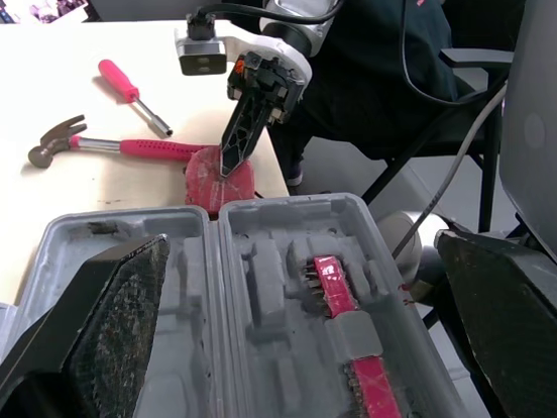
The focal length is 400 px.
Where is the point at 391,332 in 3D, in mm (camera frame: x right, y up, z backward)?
(70, -78, -249)

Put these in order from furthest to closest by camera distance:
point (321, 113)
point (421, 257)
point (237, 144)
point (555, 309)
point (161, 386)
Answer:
point (321, 113)
point (421, 257)
point (237, 144)
point (161, 386)
point (555, 309)

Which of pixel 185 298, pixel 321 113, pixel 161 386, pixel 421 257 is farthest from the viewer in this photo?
pixel 321 113

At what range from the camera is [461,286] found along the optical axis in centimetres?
9.4

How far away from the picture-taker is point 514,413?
0.074 meters

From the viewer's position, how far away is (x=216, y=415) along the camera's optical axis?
0.199 m

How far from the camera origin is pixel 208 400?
0.209 metres

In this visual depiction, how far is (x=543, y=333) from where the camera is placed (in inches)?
2.58

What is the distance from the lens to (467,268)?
90mm

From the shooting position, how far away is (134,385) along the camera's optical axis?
0.075m

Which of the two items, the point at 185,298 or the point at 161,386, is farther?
the point at 185,298

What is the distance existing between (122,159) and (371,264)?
0.245 meters

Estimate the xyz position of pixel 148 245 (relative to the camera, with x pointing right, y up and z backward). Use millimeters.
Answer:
(-29, -9, -89)

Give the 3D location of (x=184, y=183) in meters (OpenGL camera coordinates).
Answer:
(-0.082, 0.022, -0.346)

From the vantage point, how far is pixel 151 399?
211mm

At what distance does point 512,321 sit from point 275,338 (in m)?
0.184

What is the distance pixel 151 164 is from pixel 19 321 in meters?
0.179

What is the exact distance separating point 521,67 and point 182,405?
261 mm

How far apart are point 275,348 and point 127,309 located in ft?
0.584

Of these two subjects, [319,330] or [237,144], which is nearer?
[319,330]

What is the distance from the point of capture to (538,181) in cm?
22.3

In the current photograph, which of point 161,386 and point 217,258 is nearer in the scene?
point 161,386
